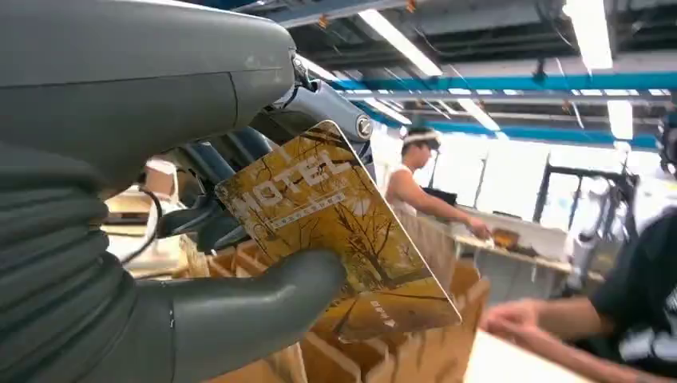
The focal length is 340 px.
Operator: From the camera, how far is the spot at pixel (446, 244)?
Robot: Somewhere near 8.8 in.
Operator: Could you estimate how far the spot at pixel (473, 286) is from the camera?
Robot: About 9.7 in from the camera.
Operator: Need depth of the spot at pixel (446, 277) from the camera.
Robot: Approximately 8.9 in.
